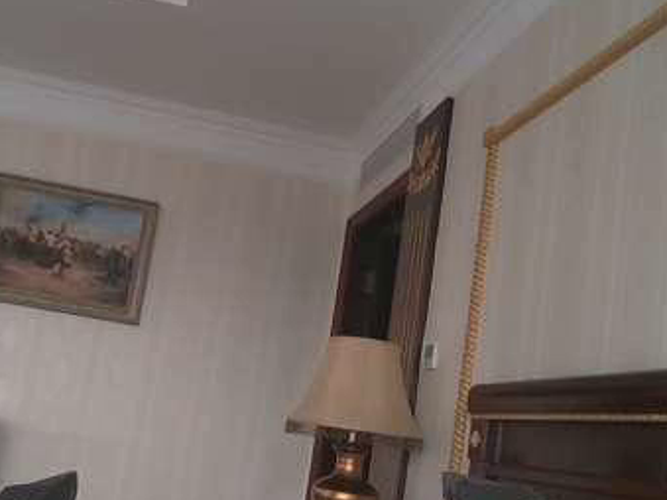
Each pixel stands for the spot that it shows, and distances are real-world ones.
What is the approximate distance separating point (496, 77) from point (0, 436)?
8.342 feet

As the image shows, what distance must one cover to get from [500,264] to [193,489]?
6.478 ft

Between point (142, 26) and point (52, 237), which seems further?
point (52, 237)

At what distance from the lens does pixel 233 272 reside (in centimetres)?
375.8

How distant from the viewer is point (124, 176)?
12.158ft

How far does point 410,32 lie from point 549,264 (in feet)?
4.346

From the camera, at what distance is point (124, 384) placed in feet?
11.470

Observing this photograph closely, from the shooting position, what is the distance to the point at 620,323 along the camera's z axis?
1664mm

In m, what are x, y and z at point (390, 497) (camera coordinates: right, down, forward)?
(0.191, 0.840, 2.609)

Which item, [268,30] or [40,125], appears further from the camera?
[40,125]

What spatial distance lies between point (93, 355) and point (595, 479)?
2.529 metres

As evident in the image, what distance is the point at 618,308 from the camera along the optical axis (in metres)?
1.685

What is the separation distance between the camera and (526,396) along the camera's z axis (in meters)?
1.826

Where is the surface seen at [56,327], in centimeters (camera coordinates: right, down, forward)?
(-129.5, 36.1, 346.1)

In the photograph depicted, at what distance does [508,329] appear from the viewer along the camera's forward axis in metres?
2.126

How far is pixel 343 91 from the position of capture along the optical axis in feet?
11.476

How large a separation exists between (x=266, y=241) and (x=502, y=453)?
2139mm

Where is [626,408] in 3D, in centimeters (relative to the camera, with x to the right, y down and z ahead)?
(53.8, 29.7, 149.4)

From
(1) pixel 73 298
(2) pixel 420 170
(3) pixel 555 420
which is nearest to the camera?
(3) pixel 555 420

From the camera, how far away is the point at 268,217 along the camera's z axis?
12.688 ft

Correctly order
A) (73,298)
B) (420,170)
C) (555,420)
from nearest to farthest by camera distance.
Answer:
(555,420) → (420,170) → (73,298)

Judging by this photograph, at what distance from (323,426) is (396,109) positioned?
165.4 cm

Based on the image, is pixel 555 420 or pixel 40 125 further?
pixel 40 125
